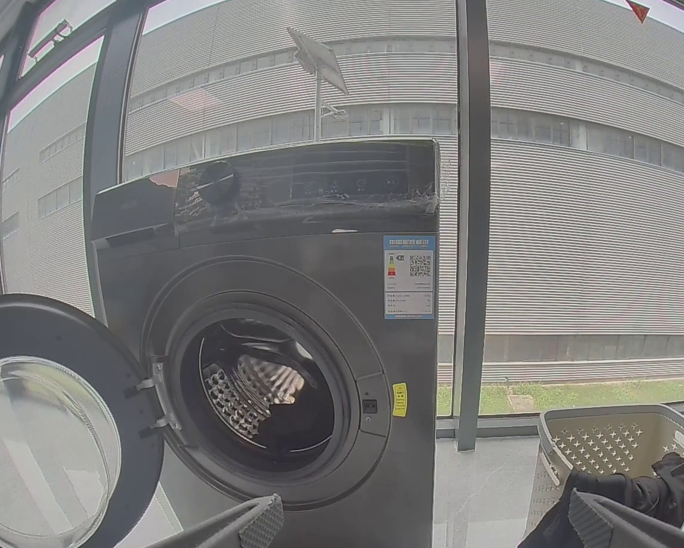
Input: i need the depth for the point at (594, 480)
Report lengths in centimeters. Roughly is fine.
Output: About 29cm
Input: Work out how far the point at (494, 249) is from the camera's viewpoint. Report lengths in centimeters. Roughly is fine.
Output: About 95cm
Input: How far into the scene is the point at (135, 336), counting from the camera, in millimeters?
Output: About 513mm
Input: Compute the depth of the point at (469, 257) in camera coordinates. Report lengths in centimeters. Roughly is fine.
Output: About 86cm
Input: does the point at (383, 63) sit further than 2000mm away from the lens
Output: No
